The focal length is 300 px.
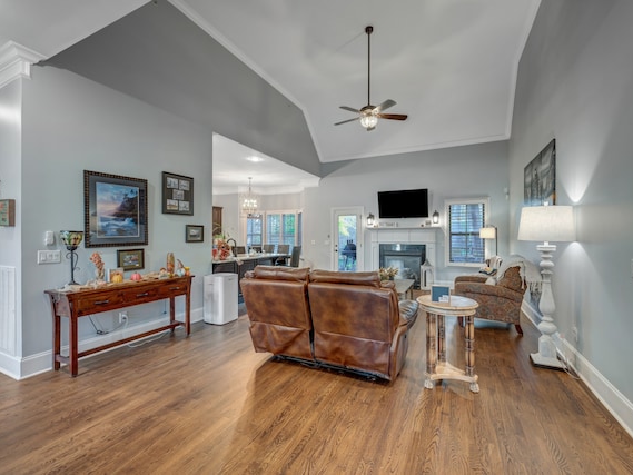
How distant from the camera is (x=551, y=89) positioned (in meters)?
3.67

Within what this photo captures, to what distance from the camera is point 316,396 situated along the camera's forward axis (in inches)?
97.0

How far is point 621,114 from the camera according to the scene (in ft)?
7.04

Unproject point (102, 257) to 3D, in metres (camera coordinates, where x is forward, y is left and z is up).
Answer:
(3.43, 2.41, -0.23)

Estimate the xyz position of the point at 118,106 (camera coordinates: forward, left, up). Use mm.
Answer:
(3564, 2325, 1543)

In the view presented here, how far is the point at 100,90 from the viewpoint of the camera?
11.1 ft

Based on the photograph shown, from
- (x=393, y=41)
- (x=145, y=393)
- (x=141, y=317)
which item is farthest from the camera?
(x=393, y=41)

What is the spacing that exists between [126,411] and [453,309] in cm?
265

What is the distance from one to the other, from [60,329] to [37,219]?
1099mm

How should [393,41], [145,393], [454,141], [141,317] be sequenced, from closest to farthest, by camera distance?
[145,393] < [141,317] < [393,41] < [454,141]

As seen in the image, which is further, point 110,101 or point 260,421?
point 110,101

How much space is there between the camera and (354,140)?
7627mm

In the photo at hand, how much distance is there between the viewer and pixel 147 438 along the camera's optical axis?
77.0 inches

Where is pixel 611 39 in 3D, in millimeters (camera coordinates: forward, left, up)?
(2276, -2233, 1500)

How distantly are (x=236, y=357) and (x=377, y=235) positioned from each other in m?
5.41

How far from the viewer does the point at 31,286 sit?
2883 millimetres

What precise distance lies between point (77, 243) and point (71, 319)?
749 millimetres

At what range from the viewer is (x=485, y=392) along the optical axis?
2.51m

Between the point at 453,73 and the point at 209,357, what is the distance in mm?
5996

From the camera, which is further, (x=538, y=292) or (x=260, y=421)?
(x=538, y=292)

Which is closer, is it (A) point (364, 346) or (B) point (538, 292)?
(A) point (364, 346)

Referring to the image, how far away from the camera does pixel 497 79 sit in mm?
5542

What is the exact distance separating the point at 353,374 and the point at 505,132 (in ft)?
21.1
